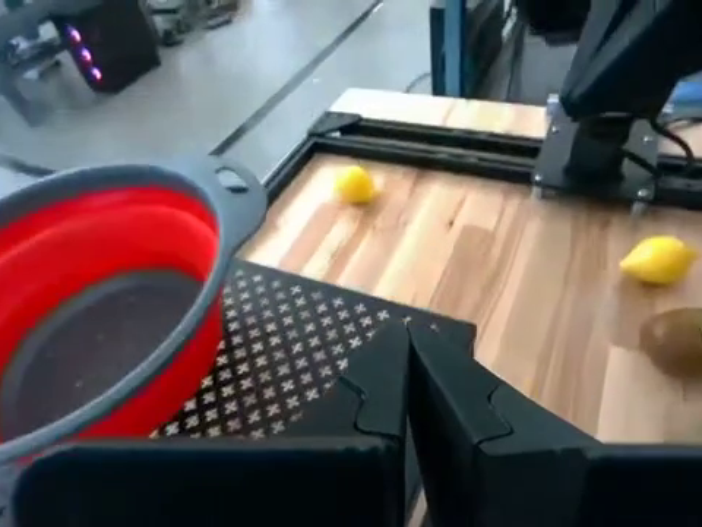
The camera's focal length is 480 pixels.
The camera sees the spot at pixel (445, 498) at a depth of 0.074 meters.
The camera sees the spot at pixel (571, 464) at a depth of 0.037 meters.
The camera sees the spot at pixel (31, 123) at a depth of 3.025 meters.
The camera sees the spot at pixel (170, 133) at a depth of 2.650 meters.
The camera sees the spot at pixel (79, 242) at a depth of 0.322 meters.
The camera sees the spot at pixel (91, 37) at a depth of 2.933 meters.
